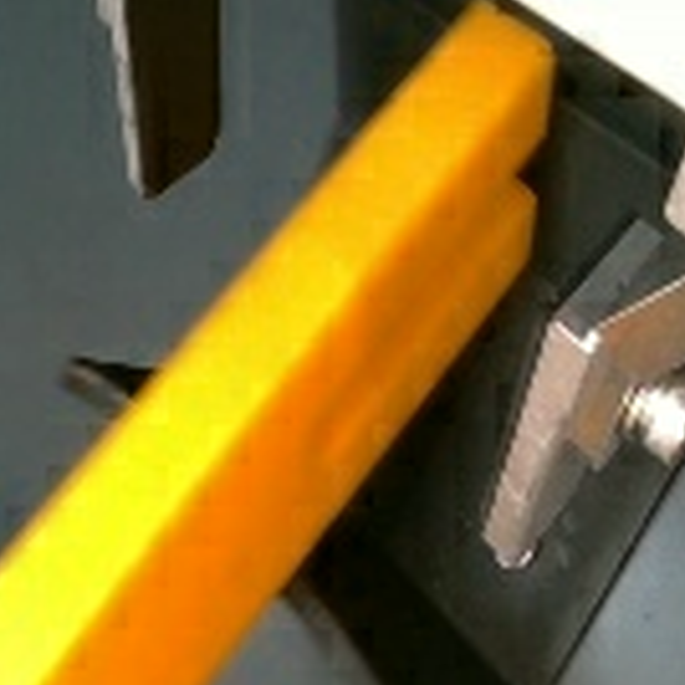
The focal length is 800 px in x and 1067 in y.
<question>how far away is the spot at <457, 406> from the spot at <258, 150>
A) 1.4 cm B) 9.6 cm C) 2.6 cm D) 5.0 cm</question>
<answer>B</answer>
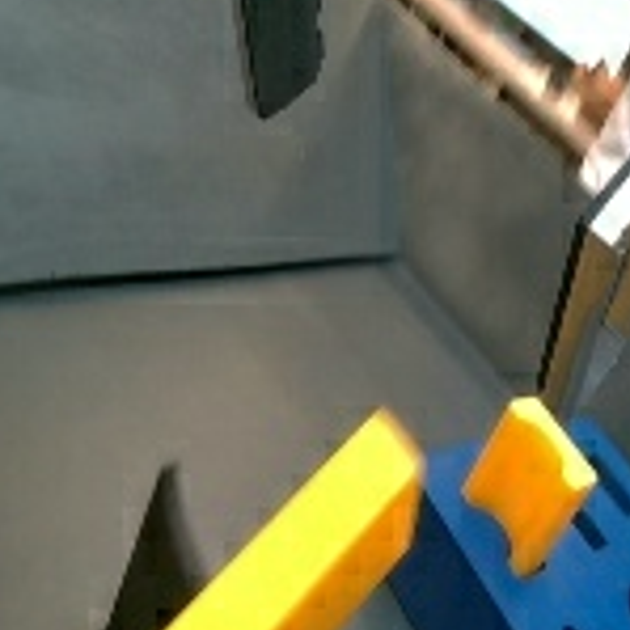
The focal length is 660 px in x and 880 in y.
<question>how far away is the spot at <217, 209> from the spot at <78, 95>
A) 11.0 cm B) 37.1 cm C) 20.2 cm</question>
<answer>A</answer>
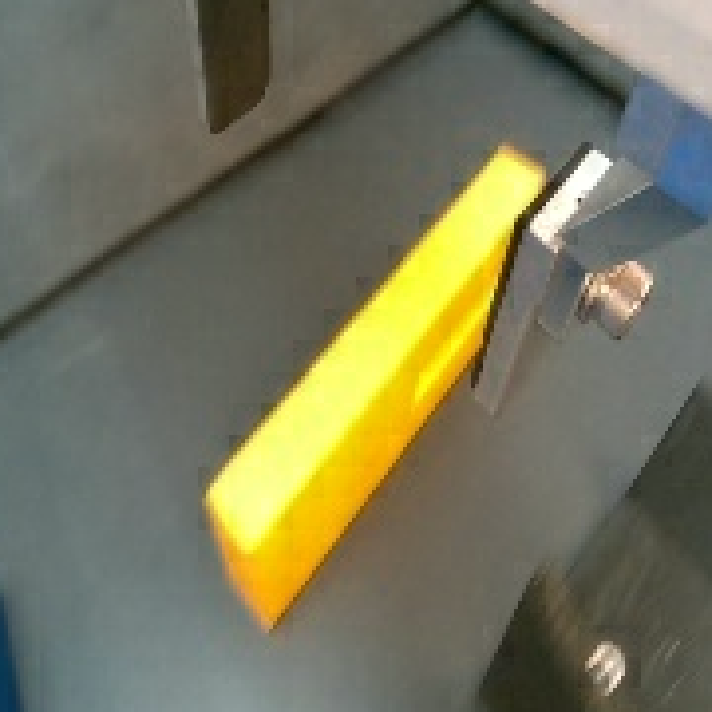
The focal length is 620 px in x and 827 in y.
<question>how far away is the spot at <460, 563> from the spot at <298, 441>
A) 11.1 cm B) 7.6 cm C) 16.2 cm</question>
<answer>B</answer>
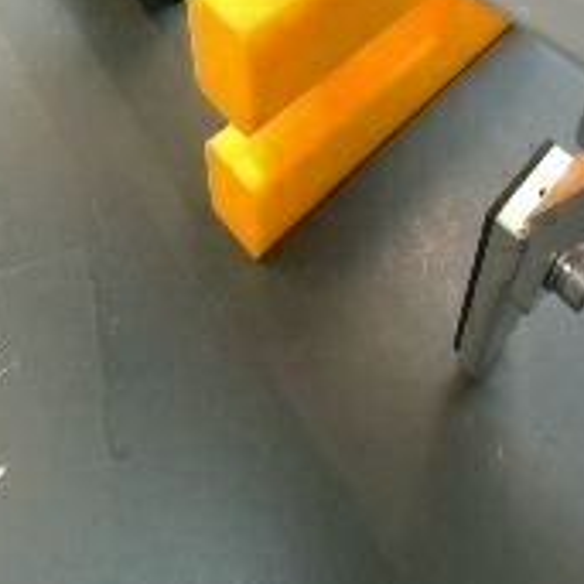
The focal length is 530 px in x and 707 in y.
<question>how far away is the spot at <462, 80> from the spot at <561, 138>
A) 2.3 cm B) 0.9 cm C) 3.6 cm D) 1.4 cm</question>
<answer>C</answer>
